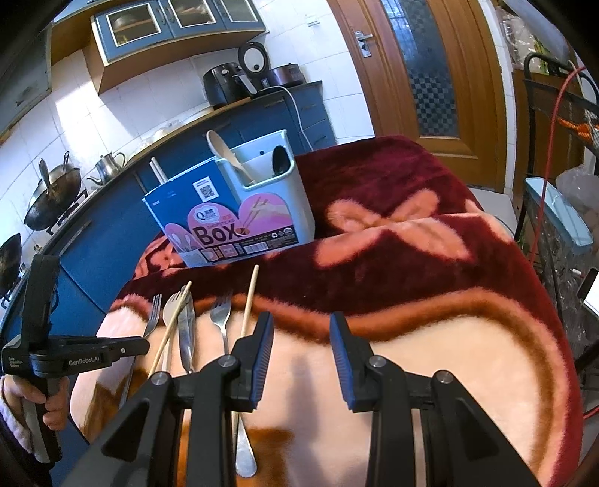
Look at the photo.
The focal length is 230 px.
please estimate depth for the point at x=122, y=229
No need to be exact.
Approximately 57 centimeters

How far is the point at x=255, y=438 from where the picture was taken? No need to be exact.
Approximately 11 centimeters

What's the depth of the point at x=337, y=455 in this frame? No need to be exact.
Approximately 9 centimeters

Estimate, in the real 3D scene, the distance from the point at x=337, y=455 to the point at x=122, y=229. No need to be exact.
Approximately 78 centimeters

